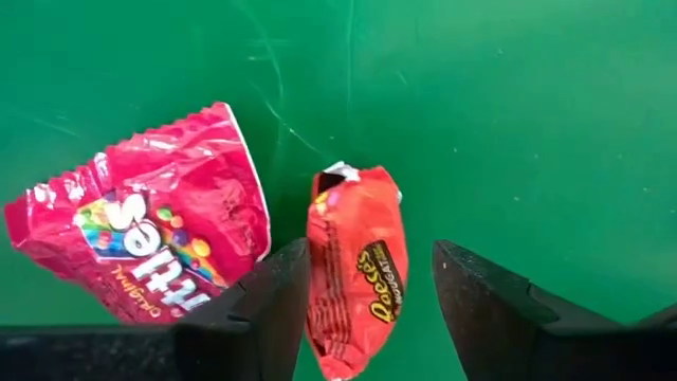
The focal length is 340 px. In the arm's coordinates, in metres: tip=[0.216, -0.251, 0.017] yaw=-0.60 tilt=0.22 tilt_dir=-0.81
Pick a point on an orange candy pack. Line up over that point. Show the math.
Orange candy pack: pixel (355, 231)
Where the gripper would land: (373, 253)
Offset right in the picture: about -0.007 m
Offset up in the picture: about 0.012 m
Picture right, in the arm's axes = (cos(yaw), sin(yaw)) = (cos(-0.60), sin(-0.60)) = (0.825, -0.565)
Picture up, in the arm's axes = (-sin(yaw), cos(yaw)) = (0.565, 0.825)
Move = offset right * picture right + offset up * picture up = -0.007 * (0.825, -0.565) + 0.012 * (0.565, 0.825) = (0.001, 0.014) m
Goal = tip + move = (0.216, -0.251) + (0.001, 0.014) = (0.217, -0.237) m
Length of the move = sqrt(0.001^2 + 0.014^2) = 0.014 m
Lined up before the move (within 0.02 m)? 0.014 < 0.02, so yes
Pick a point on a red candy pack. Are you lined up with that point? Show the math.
Red candy pack: pixel (144, 225)
Where the gripper would land: (373, 253)
Offset right in the picture: about -0.066 m
Offset up in the picture: about 0.014 m
Picture right, in the arm's axes = (cos(yaw), sin(yaw)) = (cos(-0.60), sin(-0.60)) = (0.825, -0.565)
Picture up, in the arm's axes = (-sin(yaw), cos(yaw)) = (0.565, 0.825)
Move = offset right * picture right + offset up * picture up = -0.066 * (0.825, -0.565) + 0.014 * (0.565, 0.825) = (-0.047, 0.049) m
Goal = tip + move = (0.216, -0.251) + (-0.047, 0.049) = (0.169, -0.202) m
Length of the move = sqrt((-0.047)^2 + 0.049^2) = 0.068 m
Lined up (within 0.02 m)? 0.068 >= 0.02, so no
